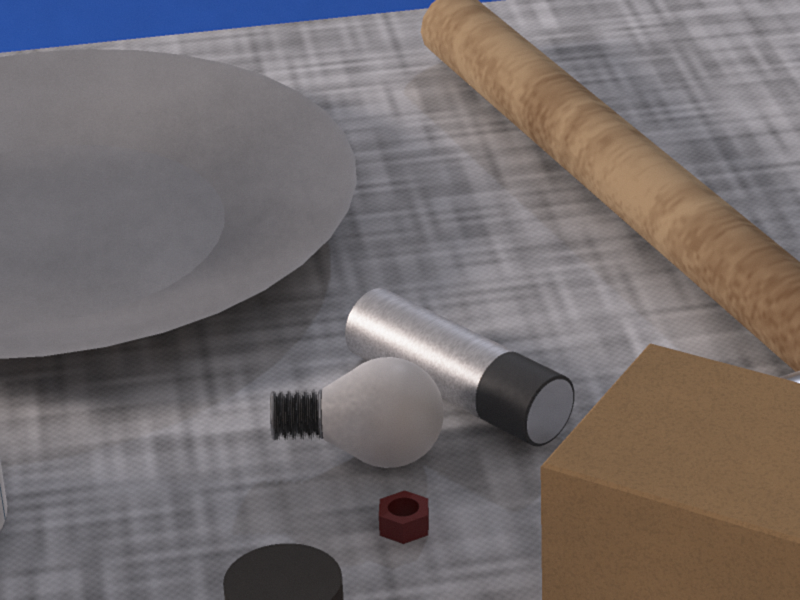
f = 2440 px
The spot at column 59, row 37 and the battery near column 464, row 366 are 226.7 cm apart.
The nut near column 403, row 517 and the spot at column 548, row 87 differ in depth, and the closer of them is the nut near column 403, row 517.
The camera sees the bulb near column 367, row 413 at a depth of 64.6 cm.
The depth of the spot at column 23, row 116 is 83.1 cm.
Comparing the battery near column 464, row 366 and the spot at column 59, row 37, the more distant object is the spot at column 59, row 37.
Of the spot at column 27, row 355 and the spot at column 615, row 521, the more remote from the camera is the spot at column 27, row 355.
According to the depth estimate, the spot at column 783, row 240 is 75.9 cm from the camera.
